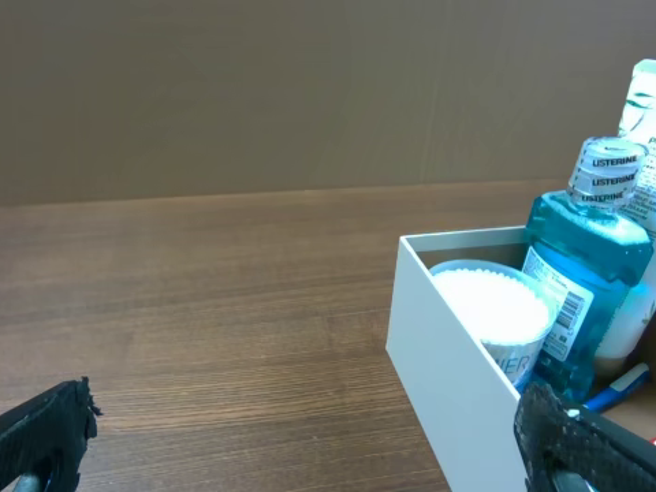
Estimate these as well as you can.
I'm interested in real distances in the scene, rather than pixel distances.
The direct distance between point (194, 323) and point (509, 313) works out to 0.25 m.
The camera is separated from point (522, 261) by 0.32 m.
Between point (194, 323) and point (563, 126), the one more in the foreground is point (194, 323).
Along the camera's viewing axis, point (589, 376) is 0.30 m out.
